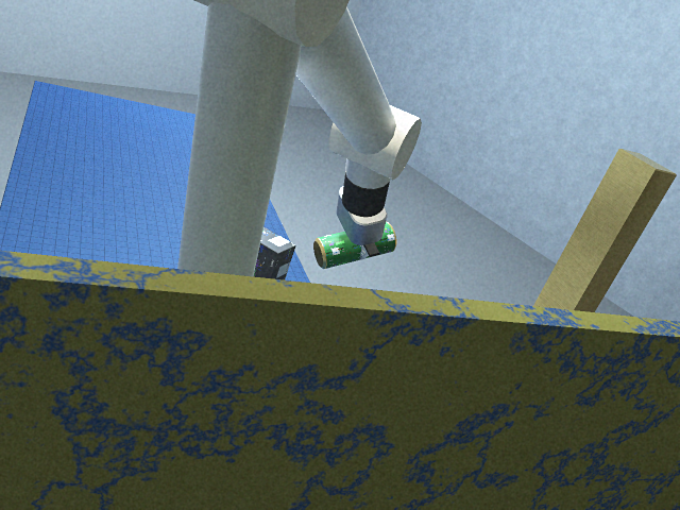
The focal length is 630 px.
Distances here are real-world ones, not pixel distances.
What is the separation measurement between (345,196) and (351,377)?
622mm

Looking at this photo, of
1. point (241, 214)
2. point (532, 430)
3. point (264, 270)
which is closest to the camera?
point (532, 430)

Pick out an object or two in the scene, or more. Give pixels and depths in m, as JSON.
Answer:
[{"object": "can", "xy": [347, 250], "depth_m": 1.031}]

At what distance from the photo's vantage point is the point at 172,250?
4.487ft

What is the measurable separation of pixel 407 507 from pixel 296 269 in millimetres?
1060

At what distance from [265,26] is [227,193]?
0.444 feet

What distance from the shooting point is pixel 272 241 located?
1124 millimetres

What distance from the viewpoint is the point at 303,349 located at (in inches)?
12.77

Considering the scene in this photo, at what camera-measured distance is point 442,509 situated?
1.460 feet

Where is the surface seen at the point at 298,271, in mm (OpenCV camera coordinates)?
(-98, 38, 1463)

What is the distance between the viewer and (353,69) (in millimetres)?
576

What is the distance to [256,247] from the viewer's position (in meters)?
0.55

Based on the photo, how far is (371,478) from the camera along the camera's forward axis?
1.314 feet

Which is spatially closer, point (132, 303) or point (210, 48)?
point (132, 303)

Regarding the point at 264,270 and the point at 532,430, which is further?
the point at 264,270

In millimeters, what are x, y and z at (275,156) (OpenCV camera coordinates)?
(-51, -78, 501)

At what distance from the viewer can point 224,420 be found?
0.33 m

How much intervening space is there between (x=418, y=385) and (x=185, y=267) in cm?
27.0
